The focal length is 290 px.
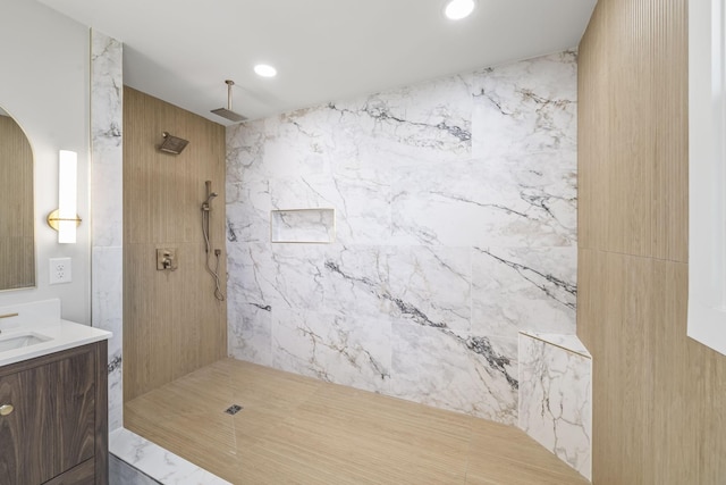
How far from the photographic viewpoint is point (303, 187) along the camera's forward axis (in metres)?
2.67

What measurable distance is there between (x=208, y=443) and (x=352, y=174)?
2102 mm

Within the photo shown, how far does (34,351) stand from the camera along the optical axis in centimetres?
114

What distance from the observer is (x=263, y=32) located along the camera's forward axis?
1678 mm

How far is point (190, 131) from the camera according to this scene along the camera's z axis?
2.74 m

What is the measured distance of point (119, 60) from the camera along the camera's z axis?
1757mm

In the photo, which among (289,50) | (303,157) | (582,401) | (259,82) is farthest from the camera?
(303,157)

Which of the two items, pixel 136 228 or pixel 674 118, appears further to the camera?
pixel 136 228

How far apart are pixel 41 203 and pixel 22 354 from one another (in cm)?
80

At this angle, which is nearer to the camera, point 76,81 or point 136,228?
point 76,81

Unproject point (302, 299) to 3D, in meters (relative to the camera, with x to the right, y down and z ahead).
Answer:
(-0.56, 0.52, 2.70)

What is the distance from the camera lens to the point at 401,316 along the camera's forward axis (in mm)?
2289

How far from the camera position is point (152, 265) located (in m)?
2.45

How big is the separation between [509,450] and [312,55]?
272 cm

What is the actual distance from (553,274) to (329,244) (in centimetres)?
166

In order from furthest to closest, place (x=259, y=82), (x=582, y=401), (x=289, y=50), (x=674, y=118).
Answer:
(x=259, y=82) > (x=289, y=50) > (x=582, y=401) > (x=674, y=118)

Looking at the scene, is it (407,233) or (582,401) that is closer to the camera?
(582,401)

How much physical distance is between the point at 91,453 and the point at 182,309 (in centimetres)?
143

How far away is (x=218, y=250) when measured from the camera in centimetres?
298

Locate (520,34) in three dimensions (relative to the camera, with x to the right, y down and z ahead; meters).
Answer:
(0.90, -1.19, 1.68)

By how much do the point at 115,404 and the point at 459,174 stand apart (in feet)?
8.61

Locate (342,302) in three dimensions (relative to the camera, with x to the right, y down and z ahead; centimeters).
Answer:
(-18, 52, 252)

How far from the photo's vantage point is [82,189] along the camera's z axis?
5.33ft
